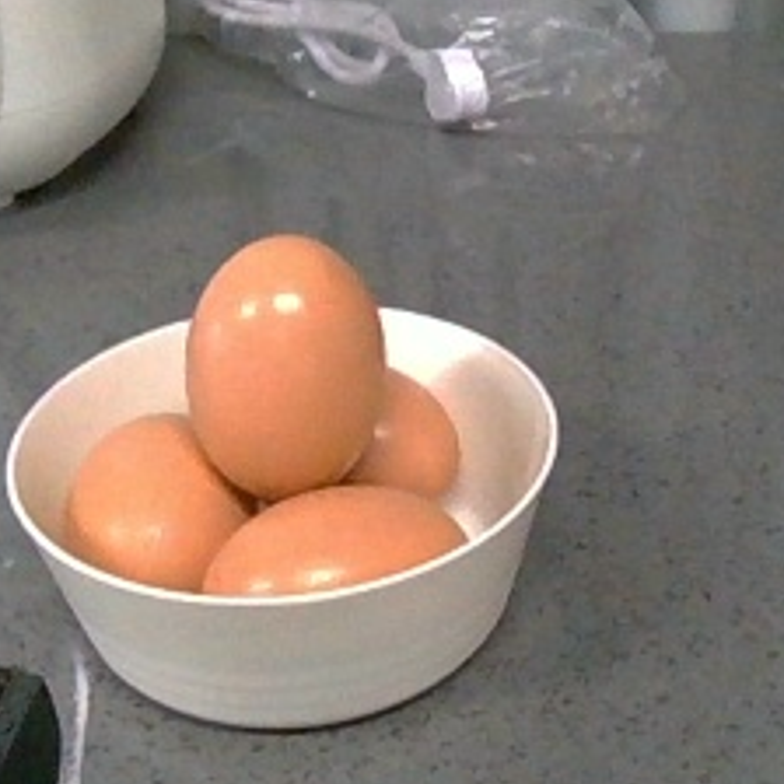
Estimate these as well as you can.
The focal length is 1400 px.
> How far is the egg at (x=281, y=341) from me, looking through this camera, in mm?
279 mm
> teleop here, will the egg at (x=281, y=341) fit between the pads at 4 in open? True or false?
true
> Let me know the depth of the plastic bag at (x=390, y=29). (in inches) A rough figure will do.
24 in
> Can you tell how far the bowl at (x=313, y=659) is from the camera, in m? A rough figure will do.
0.27 m
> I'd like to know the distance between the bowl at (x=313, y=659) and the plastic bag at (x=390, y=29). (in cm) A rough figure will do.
41 cm
